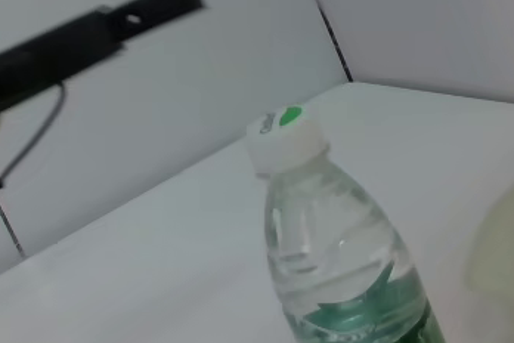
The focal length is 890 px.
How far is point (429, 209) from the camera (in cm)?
64.2
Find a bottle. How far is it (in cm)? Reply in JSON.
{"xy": [350, 291], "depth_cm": 36.7}
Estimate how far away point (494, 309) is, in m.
0.498
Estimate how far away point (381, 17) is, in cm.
88.0
